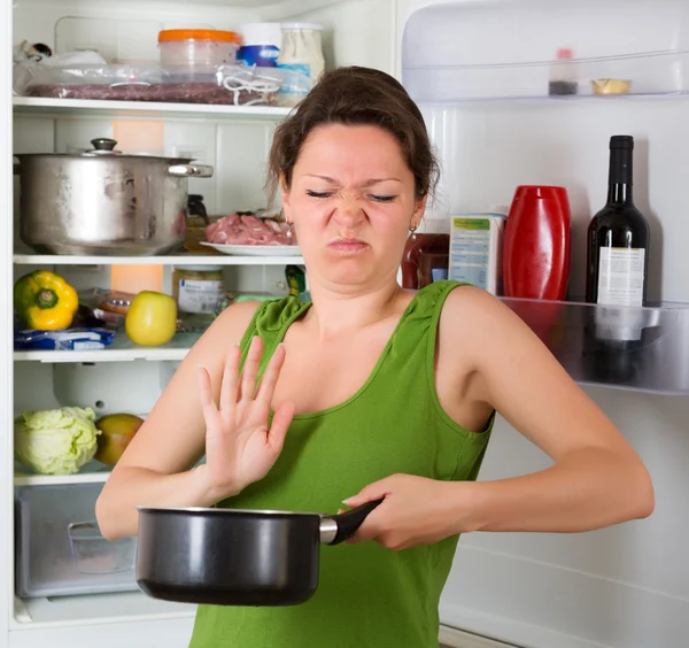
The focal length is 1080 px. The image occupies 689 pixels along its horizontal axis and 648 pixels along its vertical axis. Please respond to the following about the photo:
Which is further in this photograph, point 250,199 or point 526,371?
point 250,199

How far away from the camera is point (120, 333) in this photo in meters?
2.36

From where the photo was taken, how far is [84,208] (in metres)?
2.08

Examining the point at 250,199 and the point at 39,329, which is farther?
the point at 250,199

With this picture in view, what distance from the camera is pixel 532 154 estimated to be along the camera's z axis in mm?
1829

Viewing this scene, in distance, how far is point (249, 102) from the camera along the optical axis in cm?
220

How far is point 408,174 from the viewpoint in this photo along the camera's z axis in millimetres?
1033

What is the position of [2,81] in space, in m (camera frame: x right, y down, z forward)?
(-0.62, -0.44, 1.98)

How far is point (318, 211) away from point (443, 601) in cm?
127

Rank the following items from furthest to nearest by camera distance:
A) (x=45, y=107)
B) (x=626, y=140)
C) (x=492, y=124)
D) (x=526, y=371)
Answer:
(x=45, y=107) → (x=492, y=124) → (x=626, y=140) → (x=526, y=371)

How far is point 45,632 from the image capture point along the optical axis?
2.11 m

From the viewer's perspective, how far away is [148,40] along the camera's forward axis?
2445 millimetres

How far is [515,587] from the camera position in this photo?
77.9 inches

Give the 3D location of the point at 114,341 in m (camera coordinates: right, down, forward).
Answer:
(-0.48, 0.04, 2.27)

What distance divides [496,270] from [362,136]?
31.5 inches

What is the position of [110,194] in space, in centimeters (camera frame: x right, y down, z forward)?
(-45, -25, 209)

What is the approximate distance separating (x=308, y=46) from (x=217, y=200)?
1.48 ft

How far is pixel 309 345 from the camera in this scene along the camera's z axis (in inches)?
42.2

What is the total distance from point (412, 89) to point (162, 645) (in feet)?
3.94

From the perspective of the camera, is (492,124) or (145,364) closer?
(492,124)

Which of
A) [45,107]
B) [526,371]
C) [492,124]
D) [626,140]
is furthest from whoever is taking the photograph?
[45,107]

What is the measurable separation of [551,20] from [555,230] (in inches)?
13.5

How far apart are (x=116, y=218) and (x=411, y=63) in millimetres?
646
